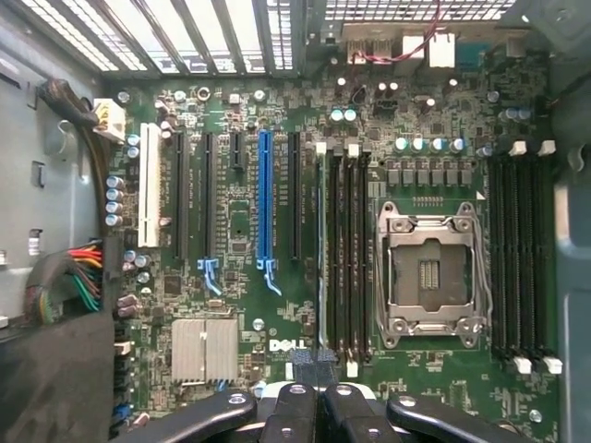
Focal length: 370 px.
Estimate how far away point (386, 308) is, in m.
0.256
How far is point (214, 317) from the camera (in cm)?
25.9
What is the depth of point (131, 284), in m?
0.261
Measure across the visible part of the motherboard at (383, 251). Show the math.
Actual span ~ 30.1 cm
Edge pixels: (125, 258), (548, 247)
Span in pixels = sqrt((548 - 125)**2 + (258 - 247)**2) = 423 px
